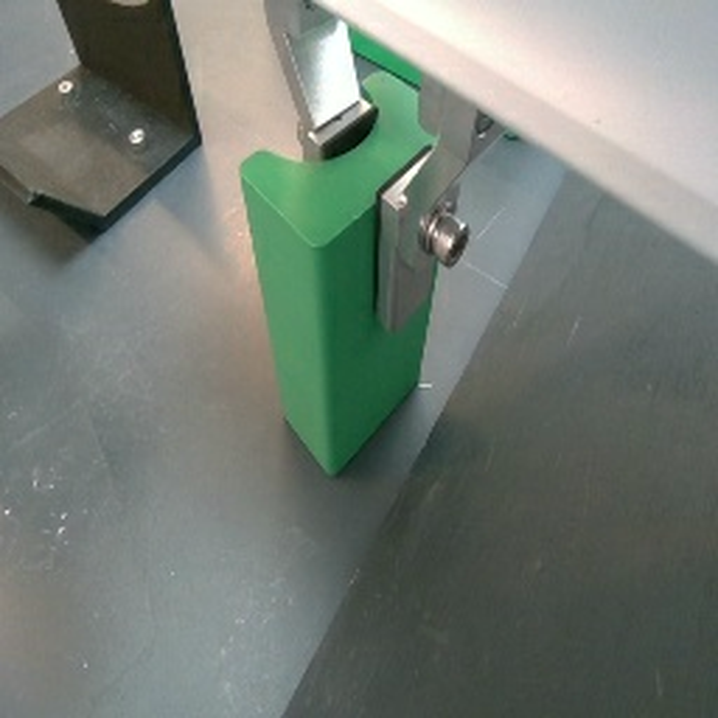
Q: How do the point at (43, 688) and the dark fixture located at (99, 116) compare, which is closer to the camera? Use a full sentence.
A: The point at (43, 688) and the dark fixture located at (99, 116) differ in depth, and the closer of them is the point at (43, 688).
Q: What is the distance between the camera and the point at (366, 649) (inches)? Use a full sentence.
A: Seen from the camera, the point at (366, 649) lies at a depth of 5.3 in.
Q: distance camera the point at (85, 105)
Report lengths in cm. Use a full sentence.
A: Relative to the camera, the point at (85, 105) sits at a depth of 29.7 cm.
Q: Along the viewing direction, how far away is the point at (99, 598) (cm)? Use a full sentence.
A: The point at (99, 598) is at a depth of 16.6 cm.
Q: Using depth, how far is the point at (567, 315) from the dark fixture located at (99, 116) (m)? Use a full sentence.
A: The real-world distance between the point at (567, 315) and the dark fixture located at (99, 116) is approximately 0.301 m.
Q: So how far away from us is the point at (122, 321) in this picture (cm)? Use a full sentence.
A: In camera coordinates, the point at (122, 321) has a depth of 22.4 cm.
